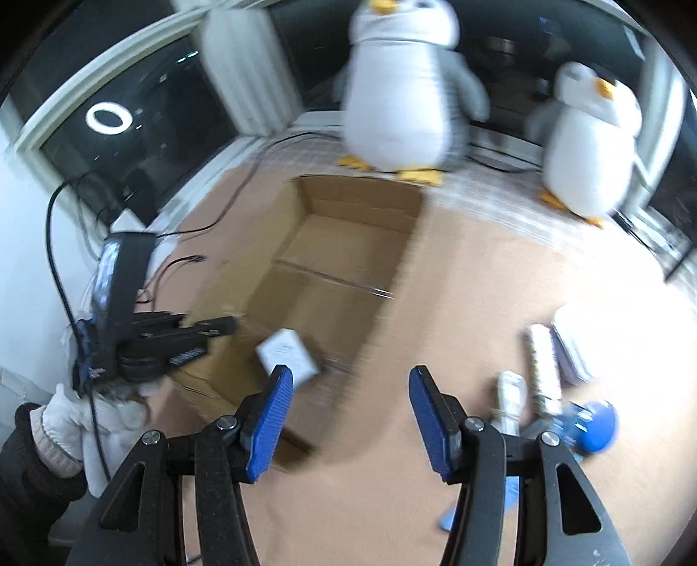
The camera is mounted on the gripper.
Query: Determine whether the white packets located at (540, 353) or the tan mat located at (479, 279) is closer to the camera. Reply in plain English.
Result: Of the white packets located at (540, 353) and the tan mat located at (479, 279), the shallower in depth is the white packets.
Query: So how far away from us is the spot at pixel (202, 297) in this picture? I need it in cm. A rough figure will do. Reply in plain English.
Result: Seen from the camera, the spot at pixel (202, 297) lies at a depth of 23 cm.
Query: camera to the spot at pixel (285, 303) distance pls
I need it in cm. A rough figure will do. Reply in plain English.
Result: Measured from the camera, the spot at pixel (285, 303) is 28 cm away.
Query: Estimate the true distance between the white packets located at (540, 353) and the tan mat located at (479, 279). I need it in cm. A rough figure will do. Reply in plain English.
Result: The distance of the white packets located at (540, 353) from the tan mat located at (479, 279) is about 10 cm.
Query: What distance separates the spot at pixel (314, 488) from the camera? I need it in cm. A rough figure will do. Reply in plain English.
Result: From where the picture was taken, the spot at pixel (314, 488) is about 19 cm away.
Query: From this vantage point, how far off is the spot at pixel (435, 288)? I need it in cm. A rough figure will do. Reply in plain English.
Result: The distance between the lens and the spot at pixel (435, 288) is 25 cm.
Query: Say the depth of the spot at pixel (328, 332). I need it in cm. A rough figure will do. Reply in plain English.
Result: The camera sees the spot at pixel (328, 332) at a depth of 25 cm.
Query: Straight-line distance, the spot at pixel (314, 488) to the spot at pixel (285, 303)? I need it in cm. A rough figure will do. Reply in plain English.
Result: The direct distance between the spot at pixel (314, 488) and the spot at pixel (285, 303) works out to 19 cm.
